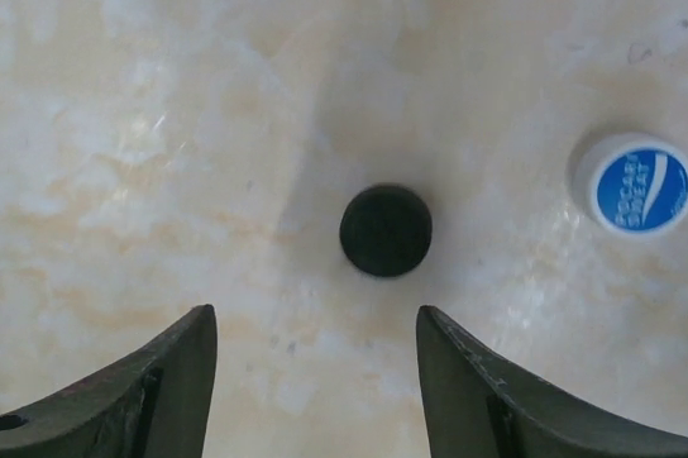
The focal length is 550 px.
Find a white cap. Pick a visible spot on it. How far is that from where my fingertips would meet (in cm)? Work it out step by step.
Where the fingertips would meet: pixel (317, 312), depth ≈ 14.9 cm
White cap: pixel (634, 176), depth ≈ 15.5 cm
Forward = object depth - fingertip depth = 15.5 - 14.9 = 0.6 cm
Right of the fingertips ≈ 9.0 cm
Down from the fingertips ≈ -3.8 cm
Distance = sqrt(forward^2 + right^2 + down^2) = sqrt(0.6^2 + 9.0^2 + (-3.8)^2) = 9.8 cm
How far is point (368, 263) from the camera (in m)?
0.182
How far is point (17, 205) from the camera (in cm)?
20.5
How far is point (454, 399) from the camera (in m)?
0.104
